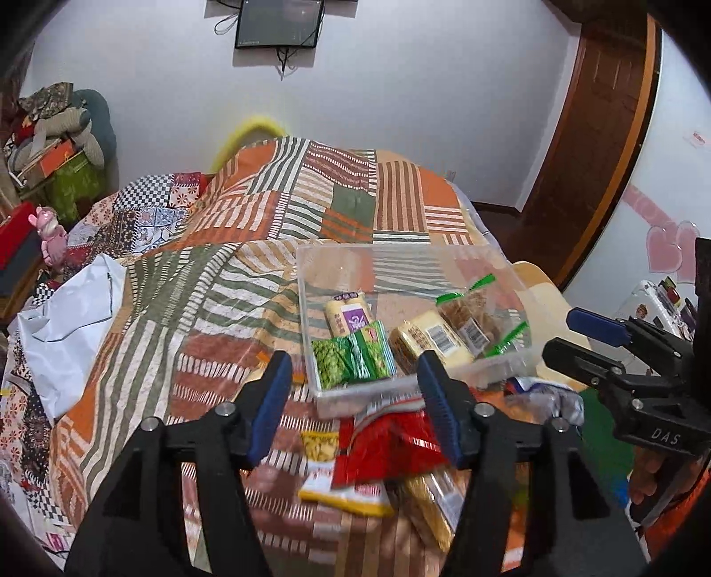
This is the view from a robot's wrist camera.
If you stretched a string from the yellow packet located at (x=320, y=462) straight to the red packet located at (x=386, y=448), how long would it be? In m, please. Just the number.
0.059

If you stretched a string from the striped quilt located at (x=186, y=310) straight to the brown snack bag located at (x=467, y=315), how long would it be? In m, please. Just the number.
0.304

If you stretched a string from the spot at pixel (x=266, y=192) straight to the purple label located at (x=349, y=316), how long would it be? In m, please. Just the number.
0.354

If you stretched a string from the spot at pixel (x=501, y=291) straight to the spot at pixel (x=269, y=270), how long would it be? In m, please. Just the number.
0.292

